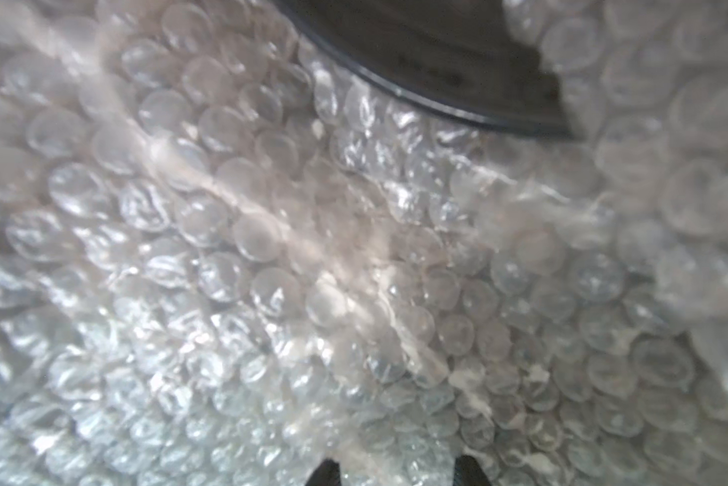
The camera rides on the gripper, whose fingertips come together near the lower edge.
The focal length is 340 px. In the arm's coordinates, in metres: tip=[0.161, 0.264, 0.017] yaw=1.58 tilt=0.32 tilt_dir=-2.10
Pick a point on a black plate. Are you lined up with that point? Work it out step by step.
Black plate: at (399, 46)
Spot straight below the gripper: (406, 450)
Gap right in the image ≈ -0.001 m
Gap up in the image ≈ 0.099 m
Image right, in the arm's axes = (cos(yaw), sin(yaw)) = (cos(1.58), sin(1.58)) = (-0.009, 1.000)
Image up, in the arm's axes = (-sin(yaw), cos(yaw)) = (-1.000, -0.009)
Move = gap right × image right + gap up × image up = -0.001 × (-0.009, 1.000) + 0.099 × (-1.000, -0.009) = (-0.099, -0.002) m
Goal = tip + move = (0.161, 0.264) + (-0.099, -0.002) = (0.062, 0.262) m
Distance to move = √((-0.099)² + (-0.002)²) = 0.099 m
Lined up (within 0.02 m)? 0.099 ≥ 0.02, so no
